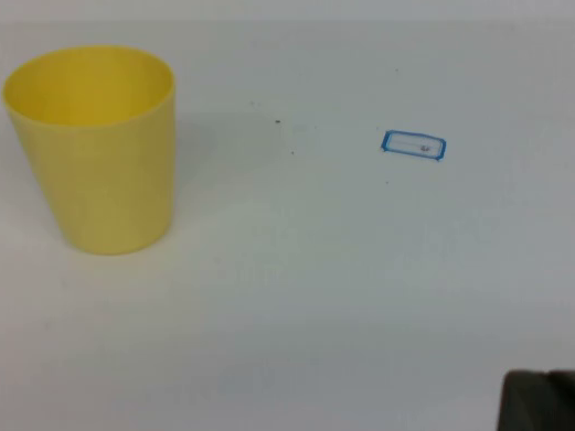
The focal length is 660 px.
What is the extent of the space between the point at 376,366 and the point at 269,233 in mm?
98

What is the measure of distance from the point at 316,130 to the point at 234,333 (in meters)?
0.171

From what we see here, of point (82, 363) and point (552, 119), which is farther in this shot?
point (552, 119)

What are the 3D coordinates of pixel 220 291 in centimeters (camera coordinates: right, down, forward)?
(-3.2, 3.7, 31.9)

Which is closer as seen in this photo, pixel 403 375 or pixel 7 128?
pixel 403 375

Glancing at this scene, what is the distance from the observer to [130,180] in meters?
0.309

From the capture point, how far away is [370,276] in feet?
1.081

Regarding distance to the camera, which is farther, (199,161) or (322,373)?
(199,161)

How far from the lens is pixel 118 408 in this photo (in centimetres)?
27.0

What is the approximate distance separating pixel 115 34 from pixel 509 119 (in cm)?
29.8

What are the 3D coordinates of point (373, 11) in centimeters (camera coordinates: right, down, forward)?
(7.0, -16.6, 54.9)

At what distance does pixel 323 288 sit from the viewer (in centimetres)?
32.2

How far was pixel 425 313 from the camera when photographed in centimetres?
31.3

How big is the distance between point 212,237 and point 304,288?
5.9 centimetres

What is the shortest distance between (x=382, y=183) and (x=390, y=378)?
13.6 centimetres

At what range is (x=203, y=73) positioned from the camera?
1.566 feet

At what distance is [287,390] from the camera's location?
10.94 inches

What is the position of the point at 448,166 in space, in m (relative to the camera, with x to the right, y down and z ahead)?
(0.096, -0.029, 0.400)

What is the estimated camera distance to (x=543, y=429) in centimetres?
9.2

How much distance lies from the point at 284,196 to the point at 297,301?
0.079 meters

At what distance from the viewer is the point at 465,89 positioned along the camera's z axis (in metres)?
0.469
